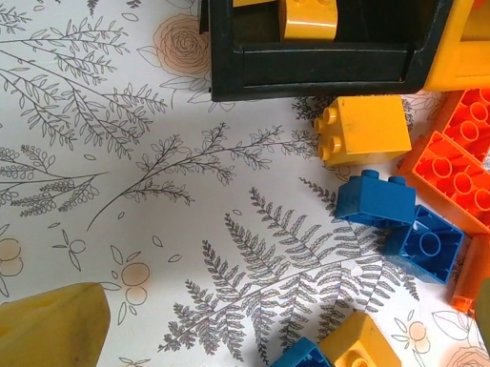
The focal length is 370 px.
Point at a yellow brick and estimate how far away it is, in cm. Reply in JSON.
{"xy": [307, 4], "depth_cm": 21.4}
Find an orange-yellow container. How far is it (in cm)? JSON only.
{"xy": [477, 50], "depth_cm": 20.7}
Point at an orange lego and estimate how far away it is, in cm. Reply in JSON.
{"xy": [362, 130], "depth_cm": 19.4}
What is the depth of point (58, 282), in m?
0.17
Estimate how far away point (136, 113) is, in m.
0.20
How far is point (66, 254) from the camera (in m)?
0.17
